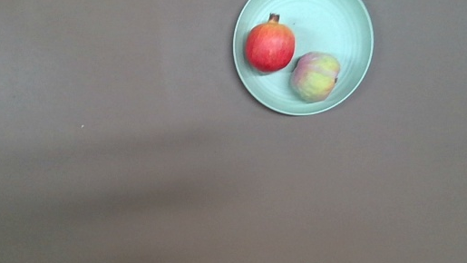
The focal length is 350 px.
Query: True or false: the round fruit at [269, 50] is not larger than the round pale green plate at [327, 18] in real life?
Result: true
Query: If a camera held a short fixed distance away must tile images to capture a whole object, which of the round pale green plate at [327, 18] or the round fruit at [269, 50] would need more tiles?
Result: the round pale green plate
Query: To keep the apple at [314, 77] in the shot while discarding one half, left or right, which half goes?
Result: left
